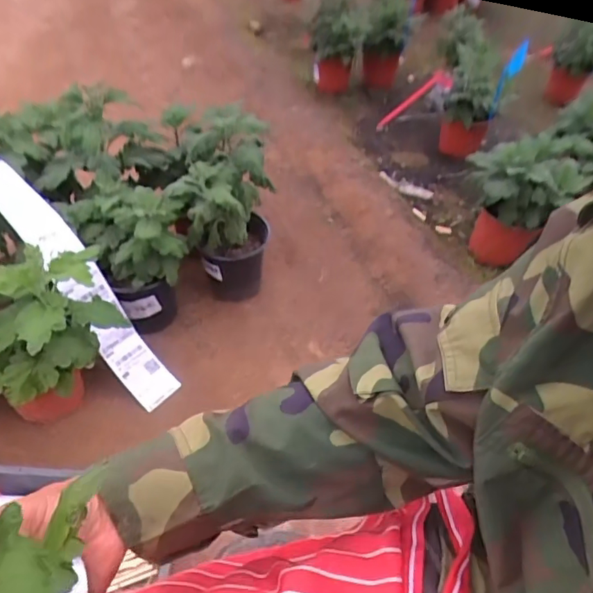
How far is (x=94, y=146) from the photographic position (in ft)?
3.374

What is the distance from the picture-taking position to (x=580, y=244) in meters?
0.264

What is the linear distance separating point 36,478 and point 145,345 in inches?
11.89

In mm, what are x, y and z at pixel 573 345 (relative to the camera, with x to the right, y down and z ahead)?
(148, 26, 272)

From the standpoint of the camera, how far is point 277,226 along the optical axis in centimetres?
131.9

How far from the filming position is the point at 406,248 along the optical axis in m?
1.178

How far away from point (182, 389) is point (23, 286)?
35.3 cm

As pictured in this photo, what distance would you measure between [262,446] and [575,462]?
20.5 centimetres

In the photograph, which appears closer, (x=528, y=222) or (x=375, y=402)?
(x=375, y=402)

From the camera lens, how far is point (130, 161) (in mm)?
1191

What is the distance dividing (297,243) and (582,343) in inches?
40.59

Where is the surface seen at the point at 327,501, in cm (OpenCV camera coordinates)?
(2.4, 16.0, 39.4)

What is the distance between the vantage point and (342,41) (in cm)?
156.1

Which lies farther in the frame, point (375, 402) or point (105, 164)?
point (105, 164)

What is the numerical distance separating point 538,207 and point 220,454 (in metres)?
0.922

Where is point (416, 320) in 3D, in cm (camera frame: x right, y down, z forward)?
(9.8, 2.0, 41.5)

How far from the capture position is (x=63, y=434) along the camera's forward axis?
0.899 m

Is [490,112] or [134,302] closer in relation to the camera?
[134,302]

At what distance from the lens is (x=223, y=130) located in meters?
1.018

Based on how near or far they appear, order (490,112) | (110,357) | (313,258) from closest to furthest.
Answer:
(110,357), (313,258), (490,112)

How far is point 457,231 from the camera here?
127.3 cm

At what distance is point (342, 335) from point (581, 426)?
818 mm

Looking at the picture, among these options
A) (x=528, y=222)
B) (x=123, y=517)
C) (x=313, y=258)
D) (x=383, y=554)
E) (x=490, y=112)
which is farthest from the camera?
(x=490, y=112)
